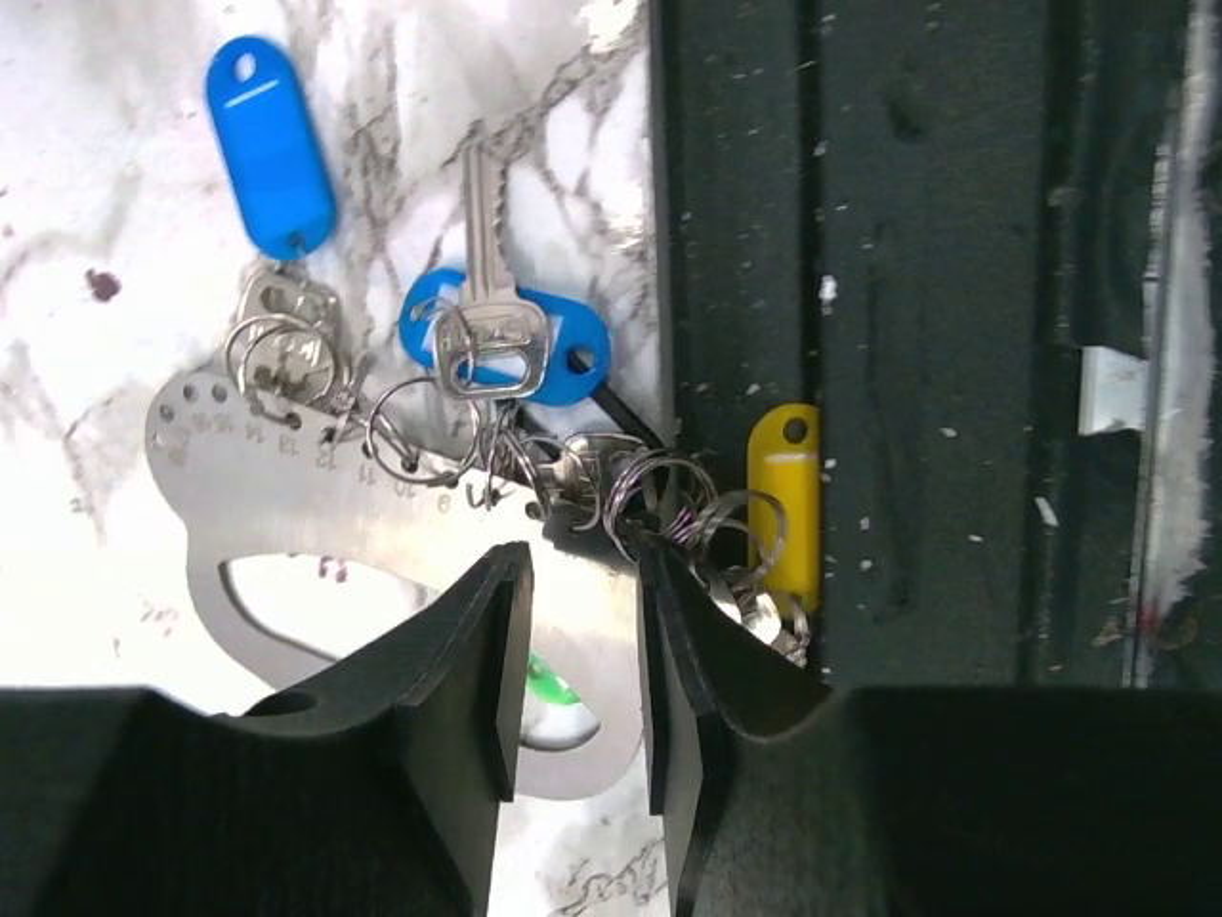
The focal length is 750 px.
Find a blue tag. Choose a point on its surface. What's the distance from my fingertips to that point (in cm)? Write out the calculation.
Where the fingertips would meet: at (583, 562), depth ≈ 14.9 cm
Blue tag: at (256, 100), depth ≈ 16.1 cm
Forward = object depth − fingertip depth = 16.1 − 14.9 = 1.2 cm
Right of the fingertips ≈ -7.2 cm
Down from the fingertips ≈ -9.9 cm
Total distance = √(forward² + right² + down²) = √(1.2² + (-7.2)² + (-9.9)²) = 12.3 cm
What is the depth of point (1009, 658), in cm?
15.3
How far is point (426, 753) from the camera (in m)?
0.080
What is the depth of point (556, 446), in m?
0.162
